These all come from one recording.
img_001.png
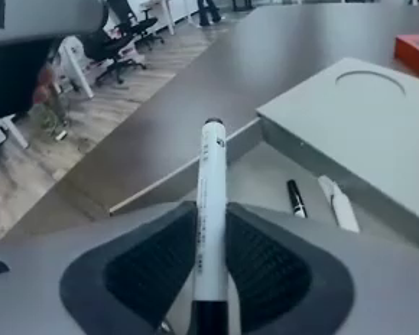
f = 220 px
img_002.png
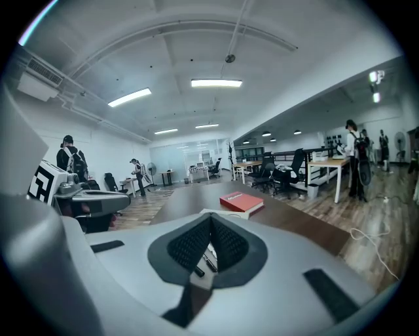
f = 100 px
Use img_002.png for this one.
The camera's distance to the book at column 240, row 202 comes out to 0.542 m.
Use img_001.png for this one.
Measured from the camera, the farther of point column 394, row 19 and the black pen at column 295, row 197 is point column 394, row 19.
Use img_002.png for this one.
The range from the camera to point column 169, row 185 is 4.690 m.
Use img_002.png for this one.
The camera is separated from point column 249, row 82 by 2.369 m.
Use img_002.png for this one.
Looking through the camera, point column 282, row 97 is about 1.841 m away.
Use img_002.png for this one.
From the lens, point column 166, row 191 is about 3.842 m away.
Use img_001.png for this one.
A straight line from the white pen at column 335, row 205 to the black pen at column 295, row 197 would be 0.033 m long.
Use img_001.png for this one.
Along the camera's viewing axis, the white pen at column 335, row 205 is 0.162 m out.
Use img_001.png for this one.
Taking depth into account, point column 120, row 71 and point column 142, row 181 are 3.057 m apart.
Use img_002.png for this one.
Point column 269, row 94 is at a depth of 2.194 m.
